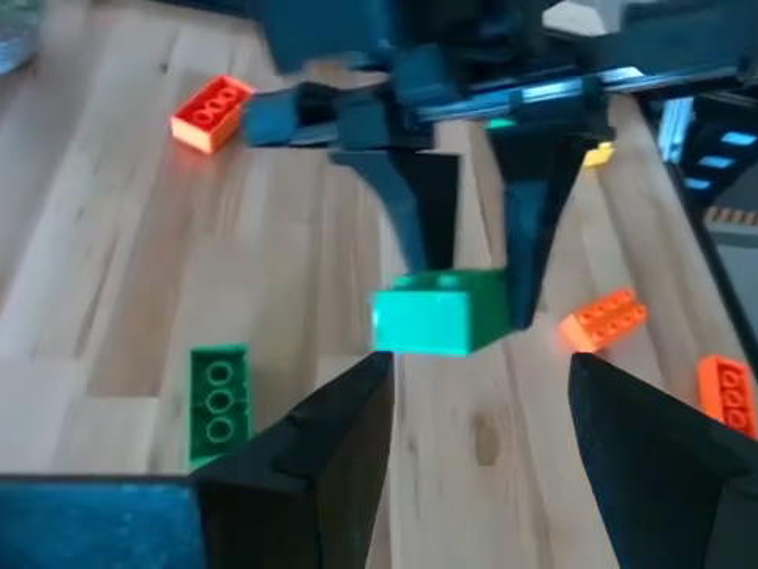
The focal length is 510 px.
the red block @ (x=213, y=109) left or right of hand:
left
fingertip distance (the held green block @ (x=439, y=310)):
7.0 centimeters
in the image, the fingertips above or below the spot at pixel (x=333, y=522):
above
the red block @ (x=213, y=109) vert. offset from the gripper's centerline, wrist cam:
up 5.2 centimeters
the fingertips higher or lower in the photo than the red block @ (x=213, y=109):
lower
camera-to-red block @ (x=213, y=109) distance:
39.8 centimeters
